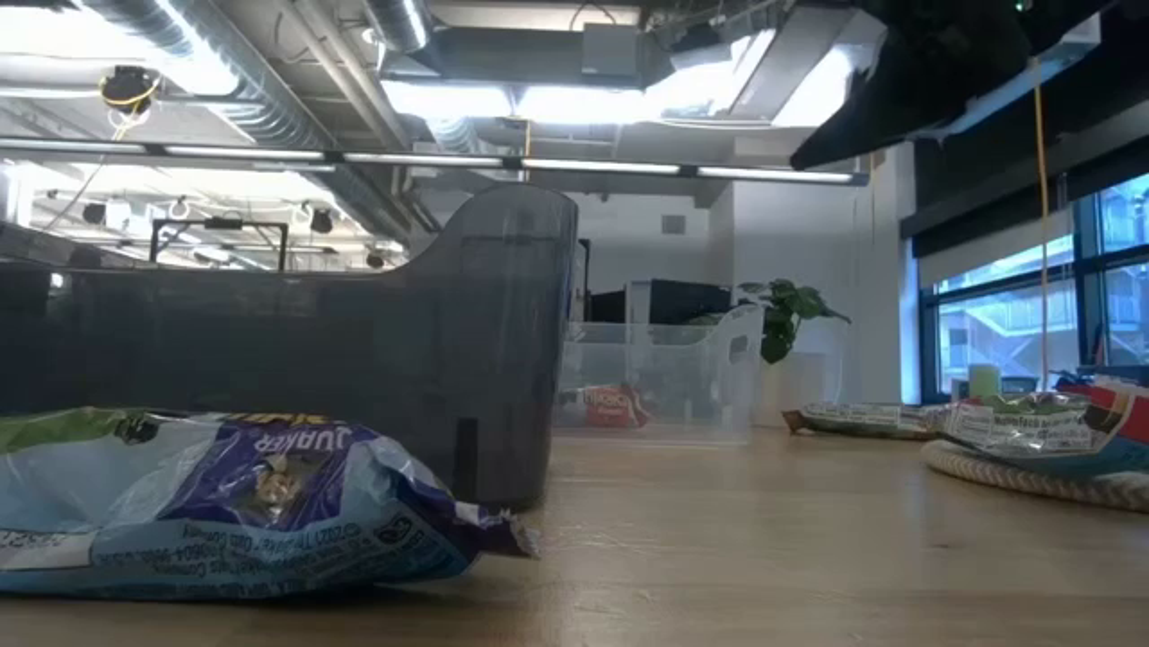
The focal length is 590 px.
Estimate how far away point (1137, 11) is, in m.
0.348
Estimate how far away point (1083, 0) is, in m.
0.327
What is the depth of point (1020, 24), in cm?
27.4
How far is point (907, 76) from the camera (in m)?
0.333
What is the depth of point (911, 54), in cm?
32.0
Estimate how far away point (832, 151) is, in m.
0.360
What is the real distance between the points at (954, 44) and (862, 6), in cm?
10.8
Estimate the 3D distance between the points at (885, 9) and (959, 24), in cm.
11.4
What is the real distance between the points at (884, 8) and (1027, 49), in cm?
12.5
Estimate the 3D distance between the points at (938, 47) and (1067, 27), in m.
0.095
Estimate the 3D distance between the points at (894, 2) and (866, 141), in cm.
9.3
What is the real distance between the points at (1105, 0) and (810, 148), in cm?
17.3
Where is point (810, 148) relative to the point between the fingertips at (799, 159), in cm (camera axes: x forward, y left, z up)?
-2.3, 0.2, 0.0
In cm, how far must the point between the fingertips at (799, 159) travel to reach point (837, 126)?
3.5
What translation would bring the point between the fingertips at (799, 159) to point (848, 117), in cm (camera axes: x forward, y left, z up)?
-3.6, -1.5, 1.5
